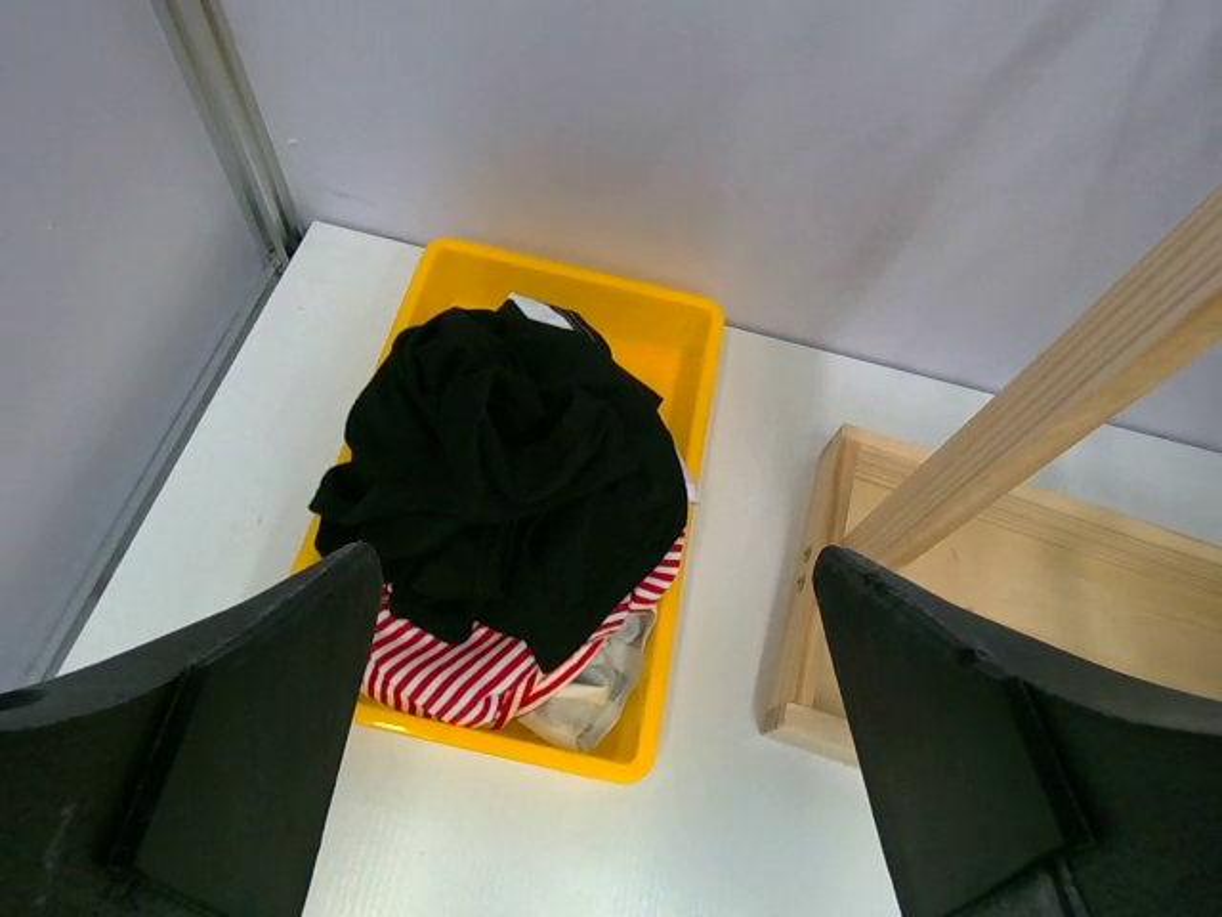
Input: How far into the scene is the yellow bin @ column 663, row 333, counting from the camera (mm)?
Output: The yellow bin @ column 663, row 333 appears at a camera distance of 632 mm.
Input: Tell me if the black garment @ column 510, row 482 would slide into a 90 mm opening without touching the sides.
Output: No
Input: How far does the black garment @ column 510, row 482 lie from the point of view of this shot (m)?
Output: Relative to the camera, the black garment @ column 510, row 482 sits at a depth of 0.383 m.
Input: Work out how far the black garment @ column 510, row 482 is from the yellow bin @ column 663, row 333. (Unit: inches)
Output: The distance of the black garment @ column 510, row 482 from the yellow bin @ column 663, row 333 is about 11.5 in.
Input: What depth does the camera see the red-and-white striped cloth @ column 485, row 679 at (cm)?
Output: The red-and-white striped cloth @ column 485, row 679 sits 41.7 cm from the camera.
